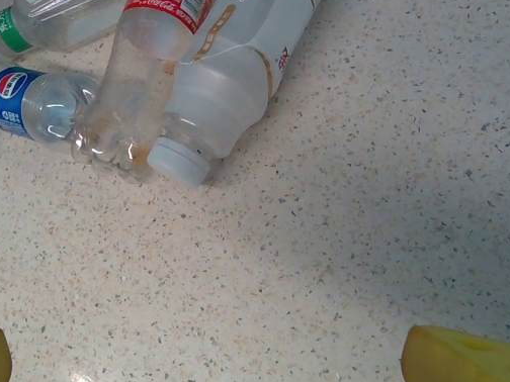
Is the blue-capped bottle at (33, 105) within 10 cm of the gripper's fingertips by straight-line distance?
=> No
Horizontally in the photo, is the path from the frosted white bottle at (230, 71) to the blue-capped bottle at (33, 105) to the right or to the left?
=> left
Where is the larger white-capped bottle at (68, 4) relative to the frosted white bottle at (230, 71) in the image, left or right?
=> left
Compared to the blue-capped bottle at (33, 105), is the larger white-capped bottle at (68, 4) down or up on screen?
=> up
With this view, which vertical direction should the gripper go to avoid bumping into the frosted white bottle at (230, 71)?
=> down
